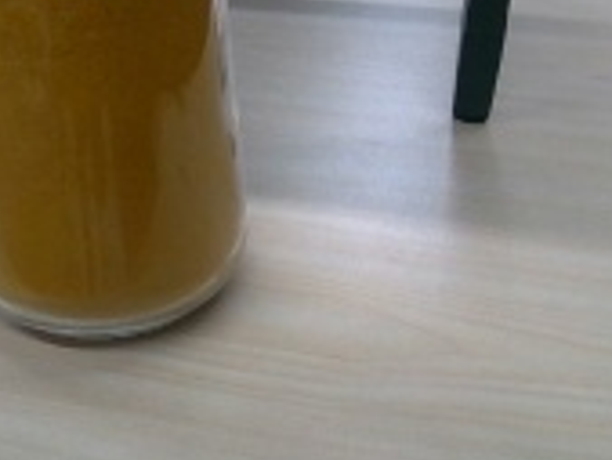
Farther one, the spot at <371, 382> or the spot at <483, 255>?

the spot at <483, 255>

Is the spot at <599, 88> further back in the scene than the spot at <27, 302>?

yep

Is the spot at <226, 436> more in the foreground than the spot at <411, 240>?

yep

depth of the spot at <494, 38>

0.233 m

